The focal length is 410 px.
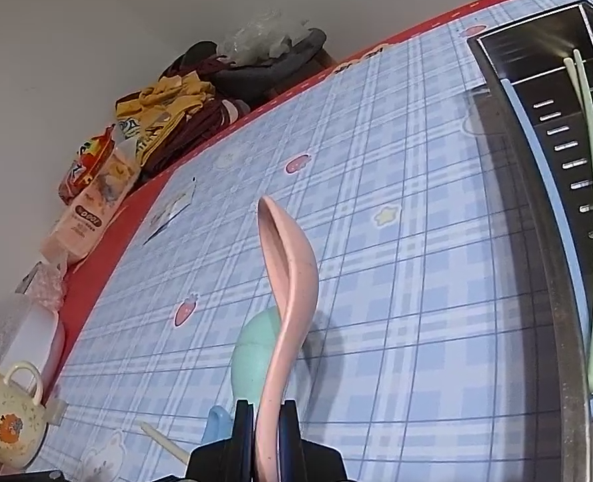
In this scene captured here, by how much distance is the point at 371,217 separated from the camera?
0.245 metres

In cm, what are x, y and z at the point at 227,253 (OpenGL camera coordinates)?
(-5.6, -0.9, -33.3)

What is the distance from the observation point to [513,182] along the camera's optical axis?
7.48 inches

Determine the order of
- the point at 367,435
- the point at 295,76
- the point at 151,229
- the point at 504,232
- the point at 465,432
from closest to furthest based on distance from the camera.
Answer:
1. the point at 465,432
2. the point at 367,435
3. the point at 504,232
4. the point at 151,229
5. the point at 295,76

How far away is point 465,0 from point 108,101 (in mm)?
1029

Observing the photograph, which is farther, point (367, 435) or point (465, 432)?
point (367, 435)

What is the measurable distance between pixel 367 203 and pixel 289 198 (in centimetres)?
8.8

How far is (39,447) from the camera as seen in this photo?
328 millimetres

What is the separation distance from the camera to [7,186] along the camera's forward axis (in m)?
0.725

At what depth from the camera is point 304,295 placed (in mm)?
125

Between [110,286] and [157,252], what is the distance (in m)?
0.099

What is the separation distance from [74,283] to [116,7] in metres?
0.988

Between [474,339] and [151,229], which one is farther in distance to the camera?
[151,229]

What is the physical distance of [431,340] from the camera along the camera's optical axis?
16.2 cm

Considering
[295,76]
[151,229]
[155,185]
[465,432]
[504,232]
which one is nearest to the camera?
[465,432]

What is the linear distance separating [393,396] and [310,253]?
2.78 inches

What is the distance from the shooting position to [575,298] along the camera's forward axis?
0.307 feet

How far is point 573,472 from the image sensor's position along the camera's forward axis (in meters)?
0.064

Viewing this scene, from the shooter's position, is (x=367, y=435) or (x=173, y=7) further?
(x=173, y=7)

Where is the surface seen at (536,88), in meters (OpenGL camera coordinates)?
(0.158, 0.107, -0.225)

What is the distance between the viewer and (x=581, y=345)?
0.274ft

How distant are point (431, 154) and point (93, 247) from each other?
678 mm

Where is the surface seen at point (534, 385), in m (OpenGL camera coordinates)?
(0.085, -0.047, -0.120)
